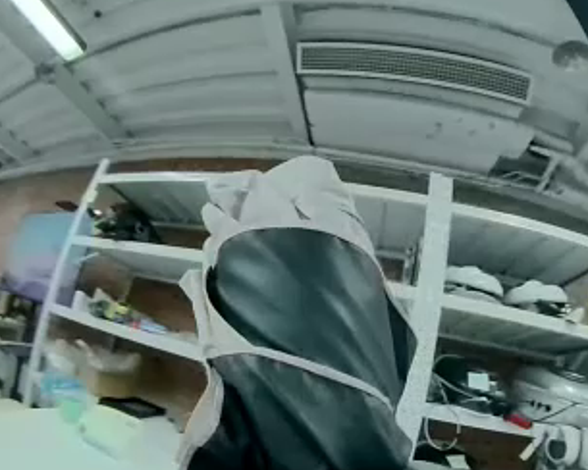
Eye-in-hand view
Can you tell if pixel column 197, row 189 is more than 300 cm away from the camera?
no

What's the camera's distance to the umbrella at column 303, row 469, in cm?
6.3 cm

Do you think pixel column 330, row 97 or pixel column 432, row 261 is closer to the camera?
pixel column 432, row 261

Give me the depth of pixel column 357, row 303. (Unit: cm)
9.3 cm

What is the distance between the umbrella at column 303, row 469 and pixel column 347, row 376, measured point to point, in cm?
3.0 cm

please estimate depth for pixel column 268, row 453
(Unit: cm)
6.6 cm

